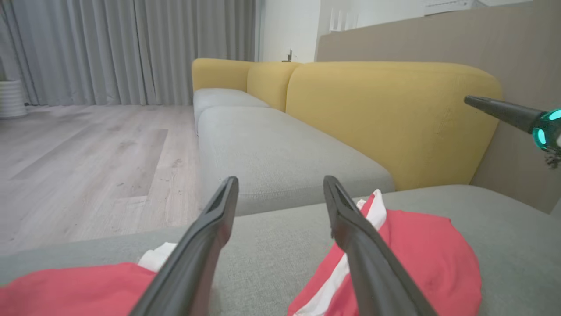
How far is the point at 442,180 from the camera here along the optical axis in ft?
2.244

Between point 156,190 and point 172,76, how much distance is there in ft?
8.597

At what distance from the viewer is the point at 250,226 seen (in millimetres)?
342

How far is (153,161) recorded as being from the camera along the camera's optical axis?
1.370 meters

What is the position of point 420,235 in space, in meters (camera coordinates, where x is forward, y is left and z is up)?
(0.307, -0.205, -0.099)

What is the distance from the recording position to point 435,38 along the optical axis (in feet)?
2.843

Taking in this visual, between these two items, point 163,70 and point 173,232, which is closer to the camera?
point 173,232

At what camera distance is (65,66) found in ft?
8.434

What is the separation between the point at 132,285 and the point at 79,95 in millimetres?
3760

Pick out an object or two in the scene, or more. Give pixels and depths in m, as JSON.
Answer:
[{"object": "crumpled red cloth", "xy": [66, 289], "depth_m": 0.175}]

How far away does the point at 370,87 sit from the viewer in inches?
32.28

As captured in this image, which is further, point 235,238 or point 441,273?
point 235,238

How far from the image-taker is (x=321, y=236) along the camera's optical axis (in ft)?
1.063

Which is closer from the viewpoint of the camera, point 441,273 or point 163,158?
point 441,273

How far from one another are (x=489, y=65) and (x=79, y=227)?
1.622 meters

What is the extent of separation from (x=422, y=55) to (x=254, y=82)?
5.370 feet

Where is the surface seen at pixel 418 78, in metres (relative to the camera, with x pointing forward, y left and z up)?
(0.659, -0.433, 0.280)

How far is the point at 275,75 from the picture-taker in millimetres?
1694
